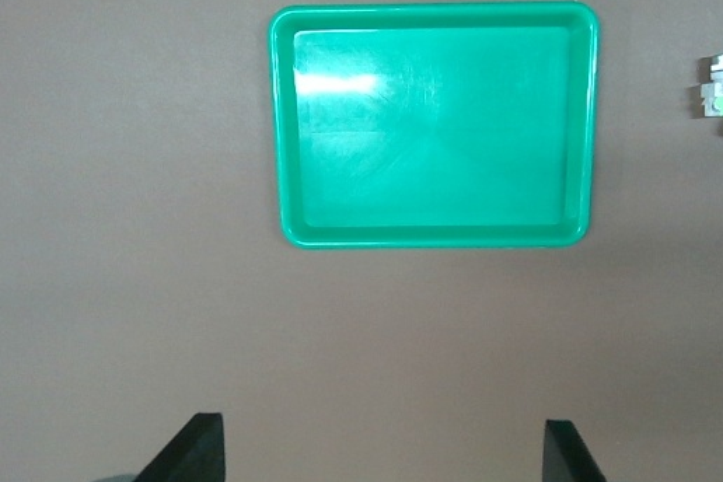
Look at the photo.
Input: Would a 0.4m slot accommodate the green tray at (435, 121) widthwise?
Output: yes
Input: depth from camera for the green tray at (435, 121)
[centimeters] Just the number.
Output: 59.3
